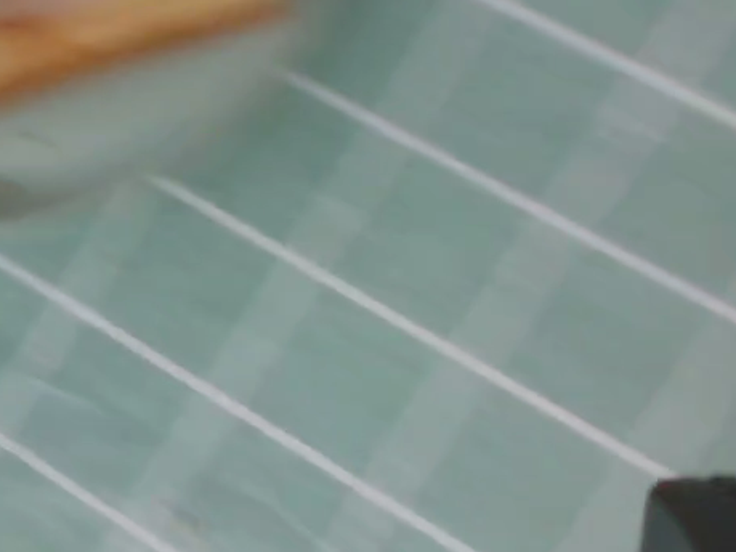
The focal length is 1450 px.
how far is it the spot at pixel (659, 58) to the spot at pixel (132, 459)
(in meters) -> 0.162 meters.
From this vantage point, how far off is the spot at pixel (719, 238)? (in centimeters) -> 35.2 centimeters.
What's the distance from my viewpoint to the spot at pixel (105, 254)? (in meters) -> 0.373 meters.
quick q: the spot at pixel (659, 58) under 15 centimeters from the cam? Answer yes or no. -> No.
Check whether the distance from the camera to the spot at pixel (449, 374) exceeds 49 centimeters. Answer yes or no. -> No.
